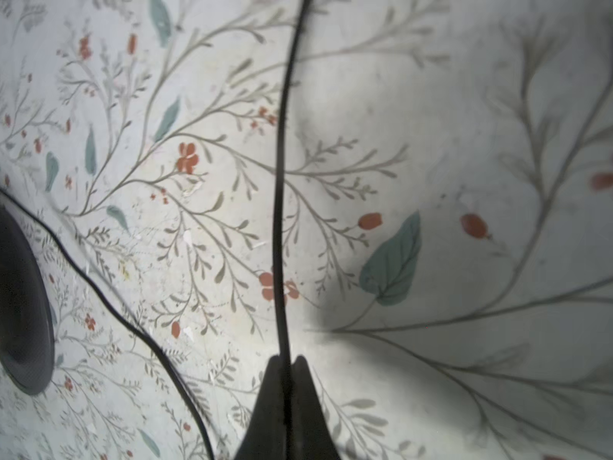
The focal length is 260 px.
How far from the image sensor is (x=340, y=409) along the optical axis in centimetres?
11.2

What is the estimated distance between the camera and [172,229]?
138 millimetres

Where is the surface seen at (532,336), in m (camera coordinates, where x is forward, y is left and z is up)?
(0.081, -0.066, -0.029)

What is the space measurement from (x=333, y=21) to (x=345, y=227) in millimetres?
69

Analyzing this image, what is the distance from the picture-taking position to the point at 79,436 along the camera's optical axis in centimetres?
23.1

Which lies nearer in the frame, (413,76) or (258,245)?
(413,76)

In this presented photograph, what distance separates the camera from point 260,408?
0.07 meters

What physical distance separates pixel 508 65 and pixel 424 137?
25 mm

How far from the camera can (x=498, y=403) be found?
0.288 feet

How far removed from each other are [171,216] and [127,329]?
0.09m

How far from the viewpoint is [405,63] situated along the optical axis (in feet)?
0.27

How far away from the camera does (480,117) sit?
7.8 centimetres

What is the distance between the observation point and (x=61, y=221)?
0.19 m

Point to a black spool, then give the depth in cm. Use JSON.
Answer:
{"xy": [10, 298], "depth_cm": 24.2}

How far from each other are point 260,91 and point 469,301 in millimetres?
105

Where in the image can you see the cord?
(278,200)

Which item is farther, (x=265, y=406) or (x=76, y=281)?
(x=76, y=281)

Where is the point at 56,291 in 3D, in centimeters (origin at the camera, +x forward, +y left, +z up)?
(21.0, 21.8, -5.0)

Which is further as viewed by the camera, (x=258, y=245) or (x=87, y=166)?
(x=87, y=166)
